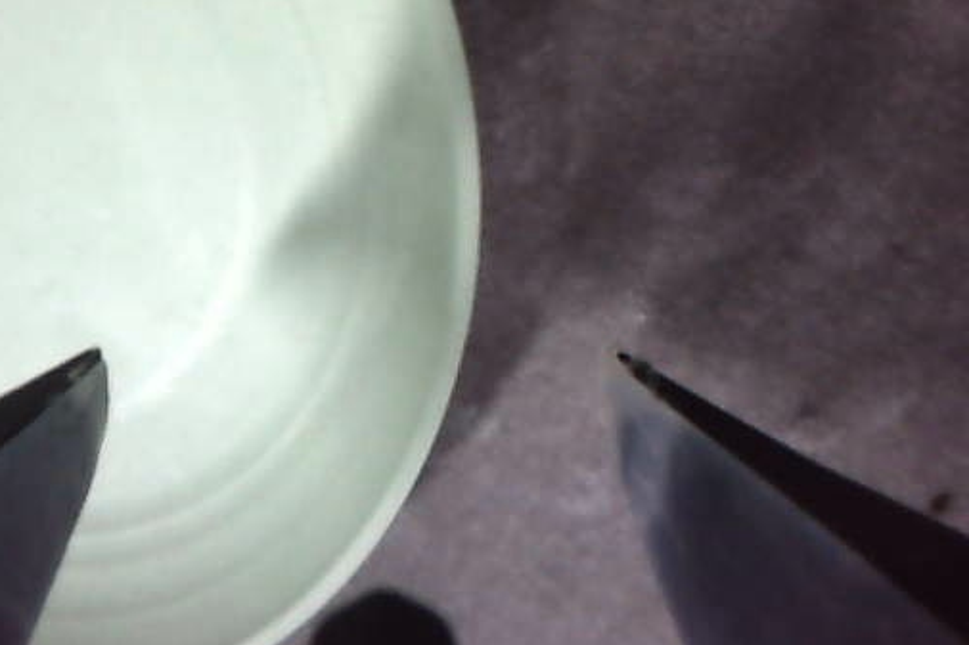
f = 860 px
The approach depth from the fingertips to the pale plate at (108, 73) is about 4.4 centimetres.
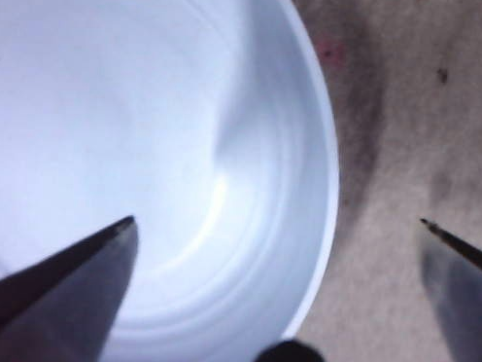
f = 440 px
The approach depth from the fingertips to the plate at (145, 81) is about 4.9 centimetres.
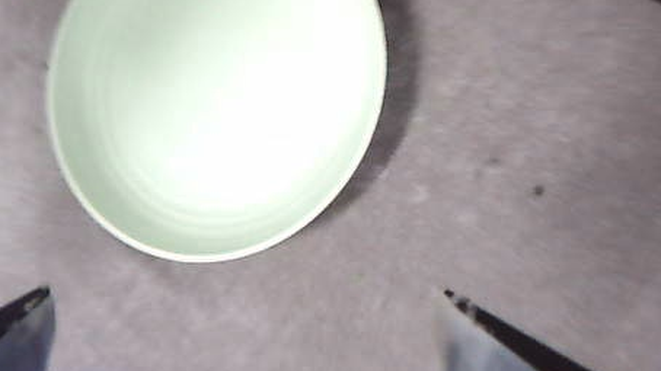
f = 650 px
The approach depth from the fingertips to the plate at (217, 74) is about 25.5 centimetres.
